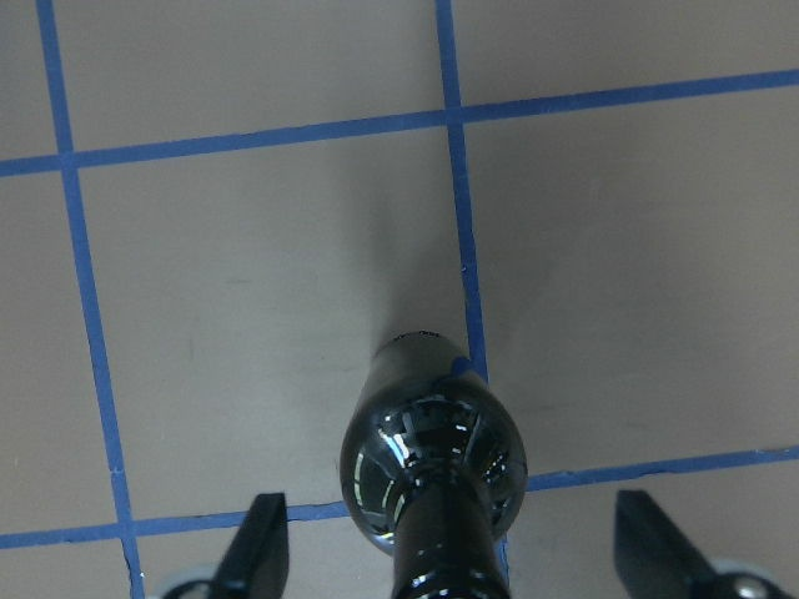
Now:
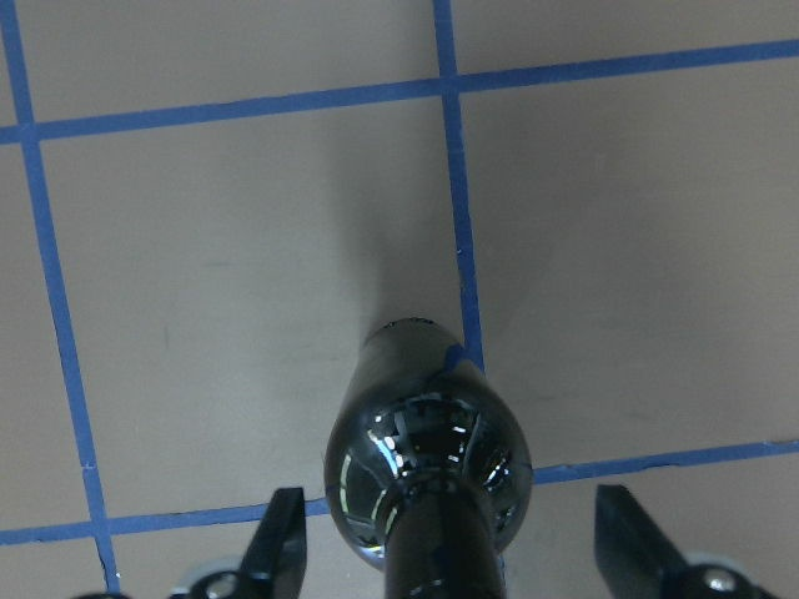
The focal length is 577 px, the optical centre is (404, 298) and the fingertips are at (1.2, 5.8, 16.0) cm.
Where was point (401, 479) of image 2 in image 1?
[407, 469]
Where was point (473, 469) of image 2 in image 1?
[473, 462]
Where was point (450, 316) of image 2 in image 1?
[455, 329]
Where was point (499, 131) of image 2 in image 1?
[501, 158]
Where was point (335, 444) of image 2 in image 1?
[349, 443]
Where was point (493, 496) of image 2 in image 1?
[491, 487]
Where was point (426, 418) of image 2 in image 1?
[431, 418]
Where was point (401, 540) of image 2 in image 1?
[408, 526]
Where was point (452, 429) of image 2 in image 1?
[455, 427]
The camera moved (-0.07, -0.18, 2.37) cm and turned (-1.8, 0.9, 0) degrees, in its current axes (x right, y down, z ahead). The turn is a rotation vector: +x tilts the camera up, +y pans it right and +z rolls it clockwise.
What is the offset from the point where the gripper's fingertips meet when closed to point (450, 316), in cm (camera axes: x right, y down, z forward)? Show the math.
Same point in image 1: (455, 329)
Lens distortion: small
Without the rotation = (455, 329) rotated by (1.8, -0.9, 0) degrees = (446, 311)
Disparity in y = 311 - 316 = -5 px, too small to triangulate
Depth by eye ≈ 34.5 cm
Right of the camera = (x - centre x) × depth / focal length = (450 - 404) × 34.5 / 577 = 2.8 cm
Down from the camera = (y - centre y) × depth / focal length = (316 - 298) × 34.5 / 577 = 1.1 cm
Offset = (right, down, depth) - fingertips = (2.8, 1.1, 34.5) - (1.2, 5.8, 16.0) = (1.6, -4.7, 18.5) cm
Would the fingertips close on that exact spot? no
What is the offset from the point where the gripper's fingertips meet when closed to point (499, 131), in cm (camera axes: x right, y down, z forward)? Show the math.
Same point in image 1: (501, 158)
Lens distortion: small
Without the rotation = (501, 158) rotated by (1.8, -0.9, 0) degrees = (492, 139)
Disparity in y = 139 - 131 = 8 px, too small to triangulate
Depth by eye ≈ 33.2 cm
Right of the camera = (x - centre x) × depth / focal length = (499 - 404) × 33.2 / 577 = 5.5 cm
Down from the camera = (y - centre y) × depth / focal length = (131 - 298) × 33.2 / 577 = -9.6 cm
Offset = (right, down, depth) - fingertips = (5.5, -9.6, 33.2) - (1.2, 5.8, 16.0) = (4.3, -15.4, 17.2) cm
Would the fingertips close on that exact spot? no
